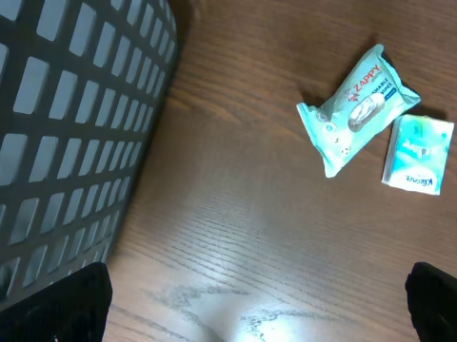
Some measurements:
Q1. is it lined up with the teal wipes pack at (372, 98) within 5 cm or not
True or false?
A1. false

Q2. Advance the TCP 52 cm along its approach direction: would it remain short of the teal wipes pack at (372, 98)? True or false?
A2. false

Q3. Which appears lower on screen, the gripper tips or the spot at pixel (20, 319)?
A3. the spot at pixel (20, 319)

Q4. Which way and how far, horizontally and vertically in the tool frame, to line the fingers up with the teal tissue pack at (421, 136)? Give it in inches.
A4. right: 6.4 in and down: 1.2 in

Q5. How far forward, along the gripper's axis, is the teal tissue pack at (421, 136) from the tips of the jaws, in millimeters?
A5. around 217 mm

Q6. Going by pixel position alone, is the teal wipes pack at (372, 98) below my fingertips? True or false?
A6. false

